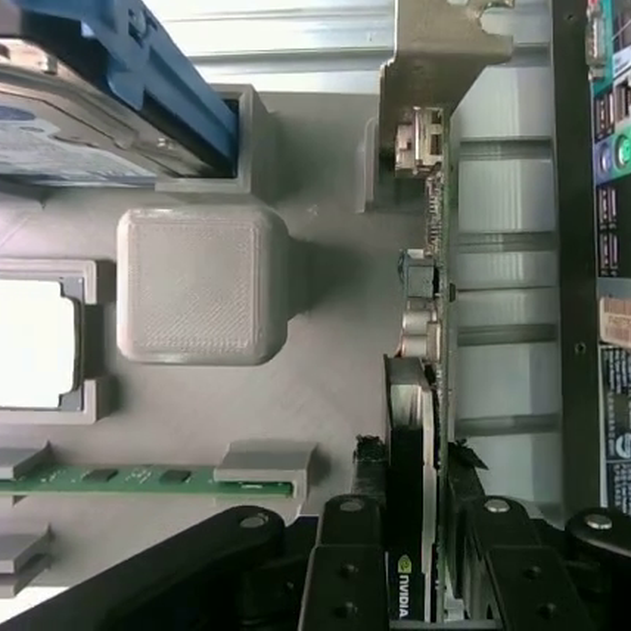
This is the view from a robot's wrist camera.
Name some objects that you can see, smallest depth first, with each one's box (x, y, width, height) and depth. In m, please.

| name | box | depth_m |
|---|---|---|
| gray component tray | [116, 199, 183, 167] | 0.102 |
| gray component tray | [155, 84, 125, 118] | 0.212 |
| gray component tray | [214, 439, 103, 61] | 0.231 |

